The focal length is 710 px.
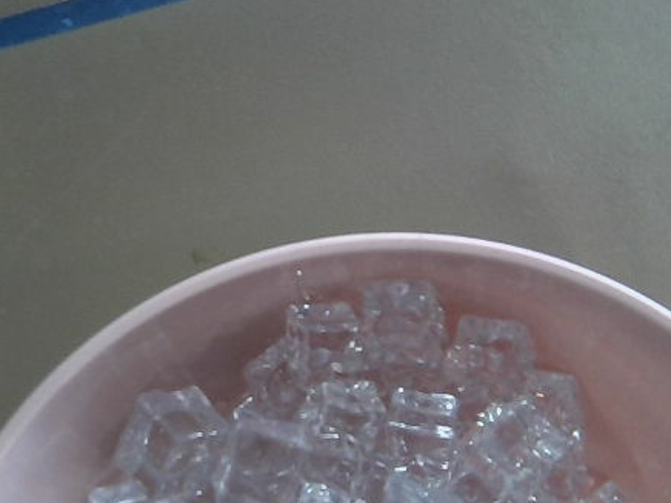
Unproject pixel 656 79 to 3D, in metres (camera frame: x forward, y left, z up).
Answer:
(0.246, -0.107, 0.058)

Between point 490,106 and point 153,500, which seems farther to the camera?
point 490,106

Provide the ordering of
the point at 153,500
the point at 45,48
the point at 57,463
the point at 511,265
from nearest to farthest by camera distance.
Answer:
1. the point at 511,265
2. the point at 57,463
3. the point at 153,500
4. the point at 45,48

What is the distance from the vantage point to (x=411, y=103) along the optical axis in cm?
24.3

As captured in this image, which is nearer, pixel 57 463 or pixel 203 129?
pixel 57 463

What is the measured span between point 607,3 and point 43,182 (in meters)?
0.200

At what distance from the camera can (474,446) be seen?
0.208 metres

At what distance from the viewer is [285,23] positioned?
0.240 metres

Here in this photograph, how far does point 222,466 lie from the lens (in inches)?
8.05

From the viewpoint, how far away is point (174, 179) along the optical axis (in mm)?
241

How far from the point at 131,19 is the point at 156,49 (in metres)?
0.013

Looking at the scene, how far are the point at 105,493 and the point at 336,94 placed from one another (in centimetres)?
14.5

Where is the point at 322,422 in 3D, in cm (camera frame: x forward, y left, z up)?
(20.5, 0.4, -4.9)

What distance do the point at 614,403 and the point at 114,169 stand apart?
17.3cm

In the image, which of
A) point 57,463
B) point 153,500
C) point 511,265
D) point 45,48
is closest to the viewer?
point 511,265

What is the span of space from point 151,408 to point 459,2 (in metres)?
0.165

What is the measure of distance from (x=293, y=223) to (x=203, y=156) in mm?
38

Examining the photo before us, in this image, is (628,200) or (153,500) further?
(628,200)

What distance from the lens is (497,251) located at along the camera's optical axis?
0.145 metres

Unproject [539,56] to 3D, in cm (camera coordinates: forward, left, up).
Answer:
(24.4, -6.8, 6.6)

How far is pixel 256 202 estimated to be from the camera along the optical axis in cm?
24.2

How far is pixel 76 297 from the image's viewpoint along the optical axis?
9.47 inches

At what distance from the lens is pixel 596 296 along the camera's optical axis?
16.2 centimetres
